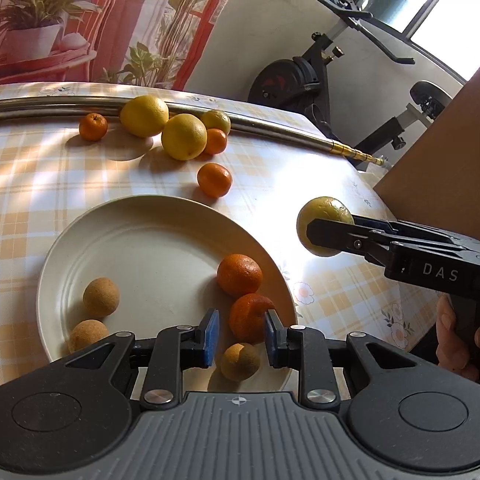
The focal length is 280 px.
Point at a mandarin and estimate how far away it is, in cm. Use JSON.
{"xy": [239, 276], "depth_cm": 21.5}
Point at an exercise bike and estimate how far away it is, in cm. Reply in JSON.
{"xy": [292, 85], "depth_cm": 112.2}
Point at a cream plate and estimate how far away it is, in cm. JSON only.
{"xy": [159, 247], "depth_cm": 22.5}
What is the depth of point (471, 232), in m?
0.417
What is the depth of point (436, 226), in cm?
48.3
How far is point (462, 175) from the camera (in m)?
0.416
